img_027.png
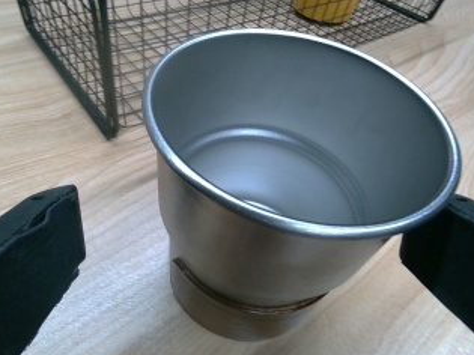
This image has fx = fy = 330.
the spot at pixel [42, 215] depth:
0.066 m
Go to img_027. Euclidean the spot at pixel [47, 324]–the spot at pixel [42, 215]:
0.073 m
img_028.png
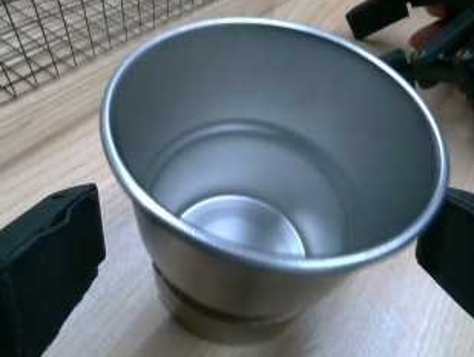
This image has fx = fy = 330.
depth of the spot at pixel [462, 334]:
0.138 m
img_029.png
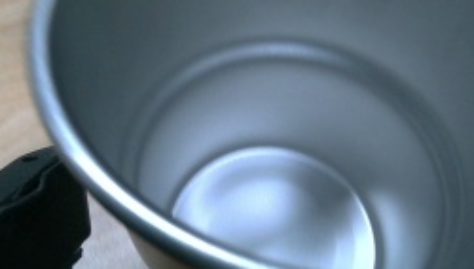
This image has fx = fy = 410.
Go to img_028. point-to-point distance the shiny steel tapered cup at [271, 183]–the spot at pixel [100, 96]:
0.118 m
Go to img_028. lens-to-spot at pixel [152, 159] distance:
0.107 m
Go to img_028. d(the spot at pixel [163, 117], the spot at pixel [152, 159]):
0.014 m
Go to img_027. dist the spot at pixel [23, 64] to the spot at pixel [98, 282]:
0.173 m
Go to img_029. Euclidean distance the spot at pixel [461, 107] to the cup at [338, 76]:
0.029 m
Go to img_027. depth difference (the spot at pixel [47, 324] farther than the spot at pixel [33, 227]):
0.052 m
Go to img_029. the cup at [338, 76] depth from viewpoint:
0.102 m
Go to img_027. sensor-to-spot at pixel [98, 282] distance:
0.127 m
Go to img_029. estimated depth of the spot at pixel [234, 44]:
0.098 m
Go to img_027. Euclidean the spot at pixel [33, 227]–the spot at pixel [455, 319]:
0.165 m
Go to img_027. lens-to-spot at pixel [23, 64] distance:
0.212 m
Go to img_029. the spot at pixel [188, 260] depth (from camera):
0.034 m
